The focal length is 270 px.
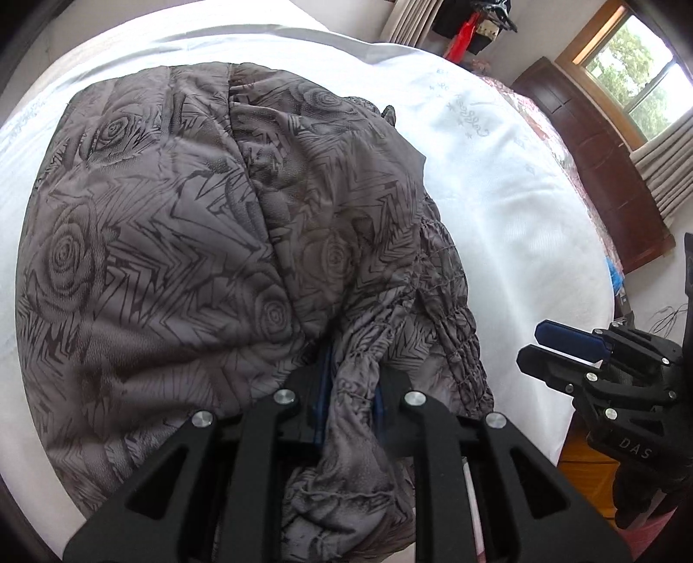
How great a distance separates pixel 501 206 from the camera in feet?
0.895

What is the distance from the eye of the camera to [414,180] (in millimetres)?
121

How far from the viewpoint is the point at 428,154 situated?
0.860 ft

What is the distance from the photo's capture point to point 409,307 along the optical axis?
0.103 m

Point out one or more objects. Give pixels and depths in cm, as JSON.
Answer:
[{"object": "white sheet", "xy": [498, 182], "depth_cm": 29.1}]

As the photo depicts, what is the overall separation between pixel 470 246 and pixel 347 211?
174 millimetres

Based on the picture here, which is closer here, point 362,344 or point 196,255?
point 196,255

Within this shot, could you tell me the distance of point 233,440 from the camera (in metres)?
0.060

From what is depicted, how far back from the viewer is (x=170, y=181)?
6.1 centimetres

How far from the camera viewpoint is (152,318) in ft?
0.190

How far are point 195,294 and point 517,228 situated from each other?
0.331m

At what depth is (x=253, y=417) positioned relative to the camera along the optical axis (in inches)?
2.54

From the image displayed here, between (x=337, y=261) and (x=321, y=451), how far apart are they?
0.063 metres

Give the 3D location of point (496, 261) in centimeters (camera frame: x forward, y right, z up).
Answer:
(23.3, 14.8, 2.5)

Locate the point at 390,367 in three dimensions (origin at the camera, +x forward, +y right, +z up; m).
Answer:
(0.093, 0.016, -0.029)

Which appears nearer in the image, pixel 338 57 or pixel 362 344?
pixel 362 344

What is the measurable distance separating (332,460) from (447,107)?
0.445 meters

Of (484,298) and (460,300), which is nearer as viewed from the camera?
(460,300)
